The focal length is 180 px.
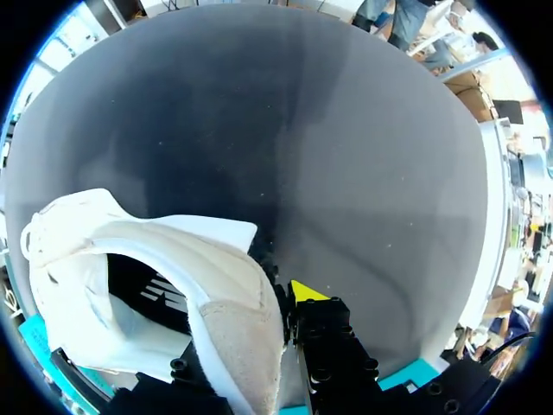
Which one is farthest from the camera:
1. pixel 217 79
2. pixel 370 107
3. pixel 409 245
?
pixel 409 245

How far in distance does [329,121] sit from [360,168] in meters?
0.054

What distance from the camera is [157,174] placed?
0.437ft

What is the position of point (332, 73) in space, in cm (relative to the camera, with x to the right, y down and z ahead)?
(6.2, -14.9, 14.9)

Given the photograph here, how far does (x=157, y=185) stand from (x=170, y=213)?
0.092ft

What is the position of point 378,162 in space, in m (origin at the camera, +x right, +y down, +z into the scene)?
(0.108, -0.052, 0.163)

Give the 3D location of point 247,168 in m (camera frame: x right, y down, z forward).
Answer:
(-0.022, -0.035, 0.145)

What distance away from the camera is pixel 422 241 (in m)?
0.184

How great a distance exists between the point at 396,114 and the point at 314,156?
0.443ft

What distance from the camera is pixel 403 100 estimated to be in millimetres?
166

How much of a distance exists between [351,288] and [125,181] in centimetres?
24.9

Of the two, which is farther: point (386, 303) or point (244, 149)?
point (386, 303)

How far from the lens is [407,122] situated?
16.8 cm

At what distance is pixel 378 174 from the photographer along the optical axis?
6.46 inches

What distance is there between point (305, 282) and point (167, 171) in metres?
0.159

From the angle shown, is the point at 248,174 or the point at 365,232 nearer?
the point at 248,174

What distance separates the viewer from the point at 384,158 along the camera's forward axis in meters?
0.164

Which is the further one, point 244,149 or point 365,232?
point 365,232

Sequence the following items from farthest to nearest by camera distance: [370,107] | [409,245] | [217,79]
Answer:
[409,245], [370,107], [217,79]

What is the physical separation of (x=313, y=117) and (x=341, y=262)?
140mm

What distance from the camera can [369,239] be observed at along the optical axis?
16.7 cm

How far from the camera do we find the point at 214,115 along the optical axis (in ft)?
0.449

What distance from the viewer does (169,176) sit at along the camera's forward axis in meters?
0.135
